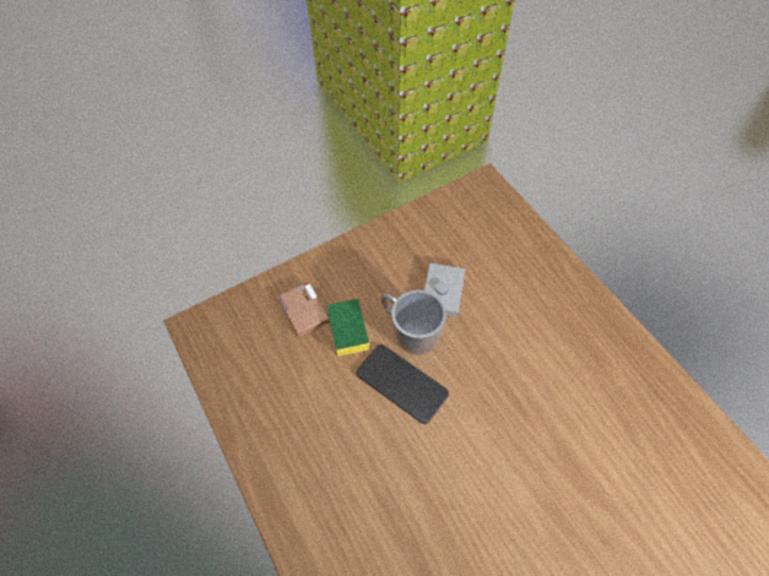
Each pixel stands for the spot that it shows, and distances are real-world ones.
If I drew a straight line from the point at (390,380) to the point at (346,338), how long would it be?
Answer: 4.3 in
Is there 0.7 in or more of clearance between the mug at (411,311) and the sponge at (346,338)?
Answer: yes
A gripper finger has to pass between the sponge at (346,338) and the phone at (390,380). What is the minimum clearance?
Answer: 0.3 in
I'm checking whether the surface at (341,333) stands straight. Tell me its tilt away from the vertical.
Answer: 90 deg
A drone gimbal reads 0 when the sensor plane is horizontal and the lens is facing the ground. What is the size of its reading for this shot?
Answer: 31 deg
